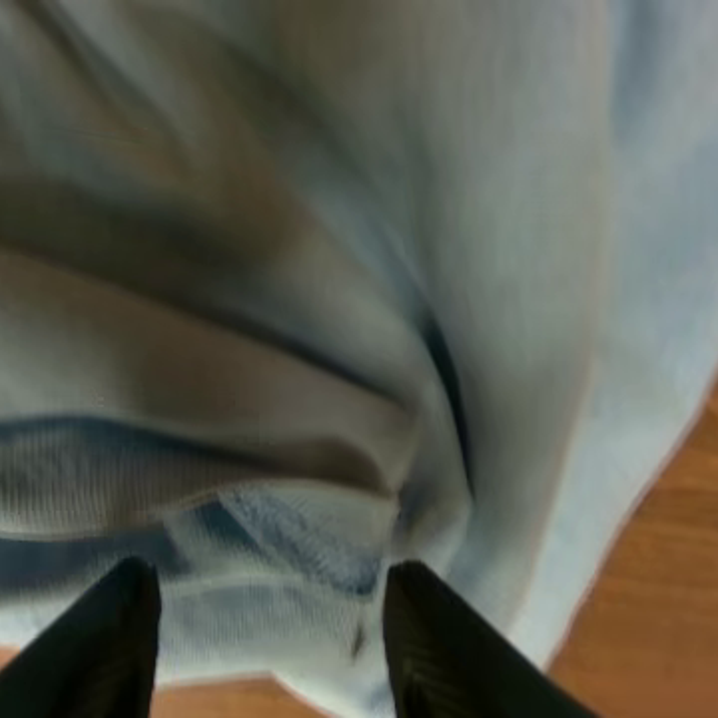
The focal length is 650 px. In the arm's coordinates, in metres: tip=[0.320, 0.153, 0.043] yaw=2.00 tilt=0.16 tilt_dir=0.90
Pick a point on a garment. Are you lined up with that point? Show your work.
Garment: pixel (238, 290)
Going straight down, the gripper lands at: (260, 496)
Gap right in the image ≈ -0.002 m
Gap up in the image ≈ 0.031 m
Image right, in the arm's axes = (cos(yaw), sin(yaw)) = (cos(2.00), sin(2.00)) = (-0.416, 0.909)
Image up, in the arm's axes = (-sin(yaw), cos(yaw)) = (-0.909, -0.416)
Move = gap right × image right + gap up × image up = -0.002 × (-0.416, 0.909) + 0.031 × (-0.909, -0.416) = (-0.027, -0.015) m
Target = tip + move = (0.320, 0.153) + (-0.027, -0.015) = (0.293, 0.138) m
Length of the move = √((-0.027)² + (-0.015)²) = 0.031 m
Lined up (within 0.02 m)? 0.031 ≥ 0.02, so no
